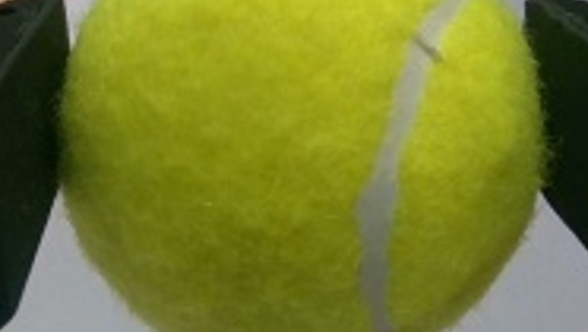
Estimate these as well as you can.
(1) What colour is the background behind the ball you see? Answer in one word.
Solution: Grey
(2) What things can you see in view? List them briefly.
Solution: A tennis ball and two dark gripper fingers.
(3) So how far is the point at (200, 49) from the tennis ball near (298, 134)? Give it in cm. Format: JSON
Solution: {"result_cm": 1.6}
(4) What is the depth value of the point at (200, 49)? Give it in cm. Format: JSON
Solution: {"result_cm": 8.2}
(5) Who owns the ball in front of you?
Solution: I can't tell from the photo who owns the ball.
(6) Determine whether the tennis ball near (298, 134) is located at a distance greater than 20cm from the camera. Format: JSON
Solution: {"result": false}
